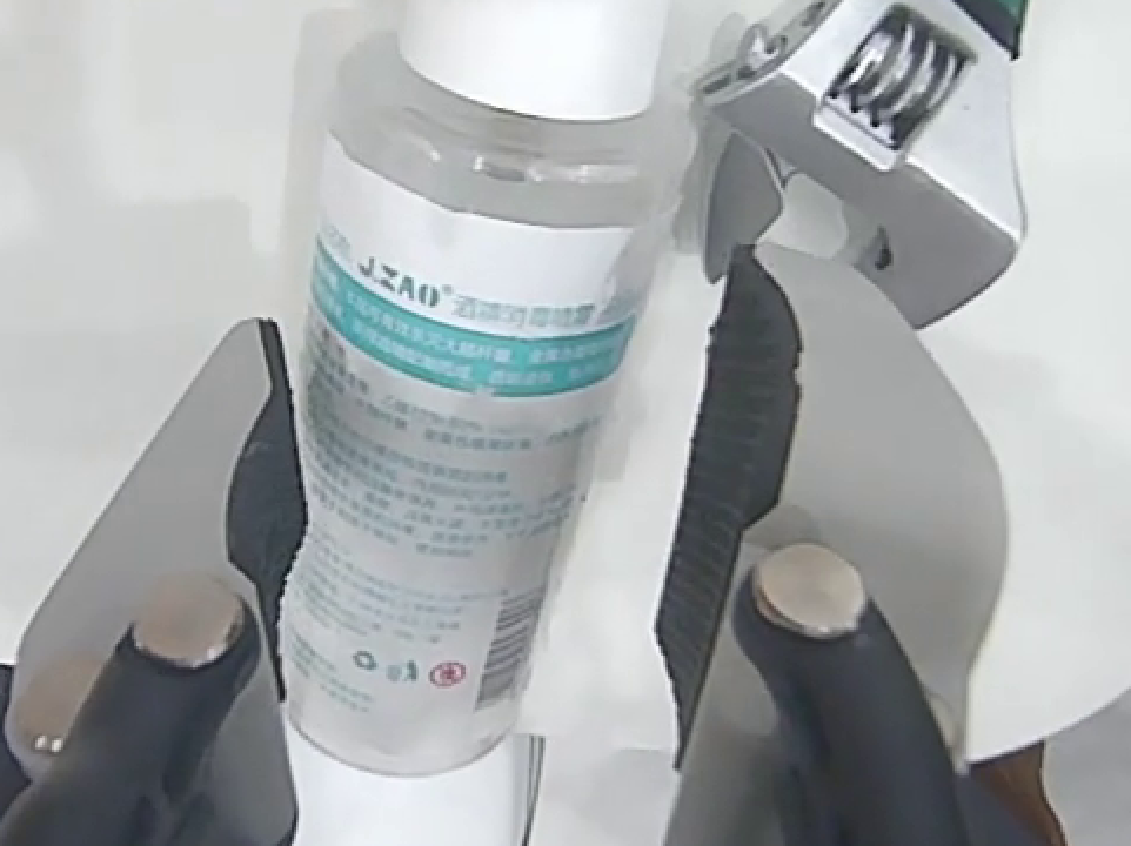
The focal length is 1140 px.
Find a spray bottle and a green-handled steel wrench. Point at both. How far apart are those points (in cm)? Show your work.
Spray bottle: pixel (506, 156), depth ≈ 11.1 cm
Green-handled steel wrench: pixel (882, 85), depth ≈ 12.8 cm
Gap across the image ≈ 4.5 cm
Depth gap = 12.8 - 11.1 = 1.7 cm
Total distance = √(gap across the image² + depth gap²) = √(4.5² + 1.7²) = 4.8 cm
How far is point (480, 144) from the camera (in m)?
0.111
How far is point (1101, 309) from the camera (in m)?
0.150
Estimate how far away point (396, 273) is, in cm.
11.7
